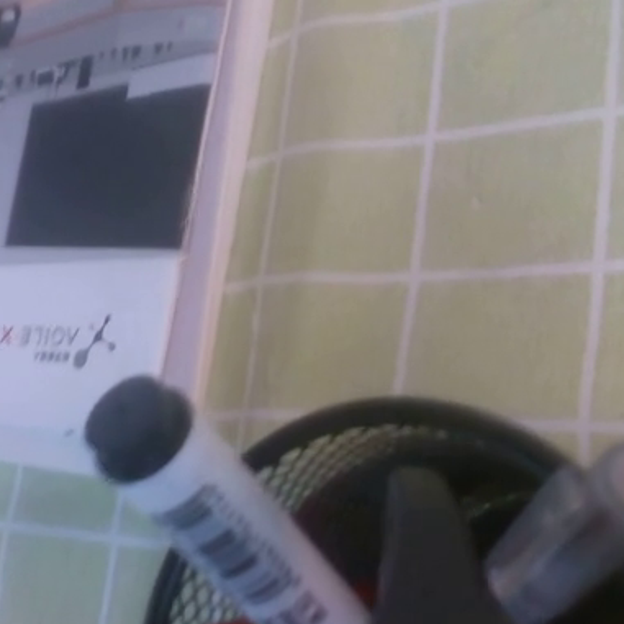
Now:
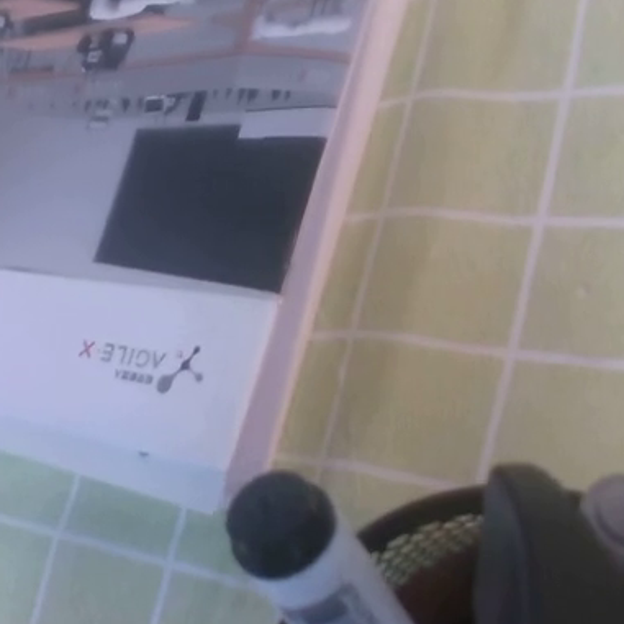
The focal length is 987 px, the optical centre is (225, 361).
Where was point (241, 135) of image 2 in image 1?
[129, 94]
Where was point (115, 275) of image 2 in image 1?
[24, 257]
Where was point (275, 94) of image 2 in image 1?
[158, 47]
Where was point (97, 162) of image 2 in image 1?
out of view
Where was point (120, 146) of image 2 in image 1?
[18, 125]
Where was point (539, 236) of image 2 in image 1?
[431, 153]
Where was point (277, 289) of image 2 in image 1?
[178, 245]
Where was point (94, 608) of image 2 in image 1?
[48, 594]
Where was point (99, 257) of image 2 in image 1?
[8, 241]
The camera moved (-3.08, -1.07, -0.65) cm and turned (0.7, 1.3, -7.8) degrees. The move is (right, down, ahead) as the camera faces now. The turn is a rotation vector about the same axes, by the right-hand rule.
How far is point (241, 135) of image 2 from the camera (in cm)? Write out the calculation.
In image 1: (129, 94)
Lens distortion: small
Corrected for the turn = (129, 94) rotated by (-0.7, -1.3, 7.8) degrees = (143, 94)
Disparity in x = 143 - 241 = -98 px
Pixels from centre = 143 - 225 = -82 px
Depth = (focal length · move right - pixels from centre · move ahead) / disparity = (987 · (-3.08) - (-82) · (-0.65)) / (-98) = (-3039.96 - 53.3) / (-98) = -3093.26 / (-98) = 31.6 cm
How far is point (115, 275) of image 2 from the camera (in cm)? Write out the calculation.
In image 1: (24, 257)
Lens distortion: small
Corrected for the turn = (24, 257) rotated by (-0.7, -1.3, 7.8) degrees = (16, 241)
Disparity in x = 16 - 115 = -99 px
Pixels from centre = 16 - 225 = -209 px
Depth = (focal length · move right - pixels from centre · move ahead) / disparity = (987 · (-3.08) - (-209) · (-0.65)) / (-99) = (-3039.96 - 135.85) / (-99) = -3175.81 / (-99) = 32.1 cm
